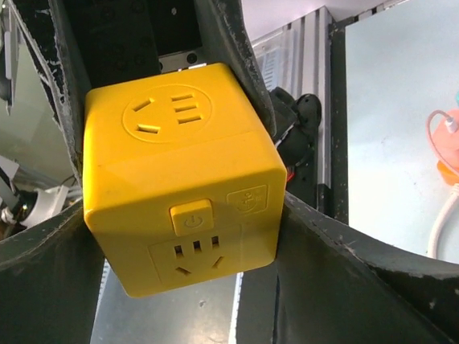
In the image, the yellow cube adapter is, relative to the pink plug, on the left.
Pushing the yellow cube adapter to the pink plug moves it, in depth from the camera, farther
